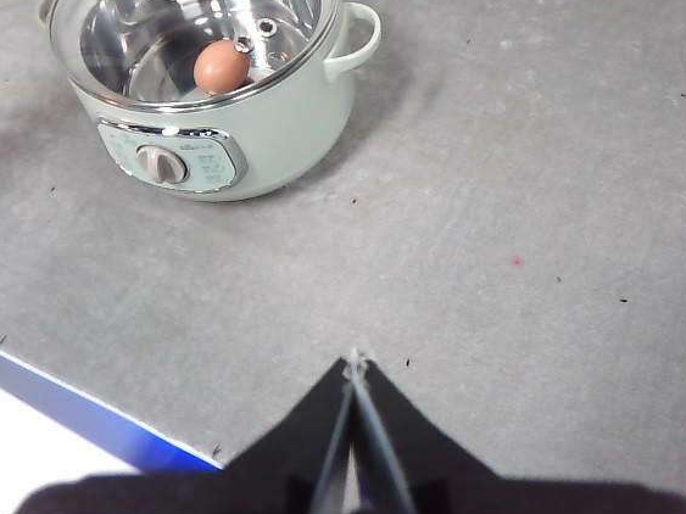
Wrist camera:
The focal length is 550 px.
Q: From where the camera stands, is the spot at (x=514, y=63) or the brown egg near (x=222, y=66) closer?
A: brown egg near (x=222, y=66)
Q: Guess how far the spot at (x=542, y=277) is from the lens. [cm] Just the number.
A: 46.0
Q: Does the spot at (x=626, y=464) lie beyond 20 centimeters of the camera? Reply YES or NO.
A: YES
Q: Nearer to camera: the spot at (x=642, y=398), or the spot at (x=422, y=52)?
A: spot at (x=642, y=398)
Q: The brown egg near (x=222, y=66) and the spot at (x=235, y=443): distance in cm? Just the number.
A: 31.9
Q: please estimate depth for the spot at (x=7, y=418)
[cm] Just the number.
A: 44.1
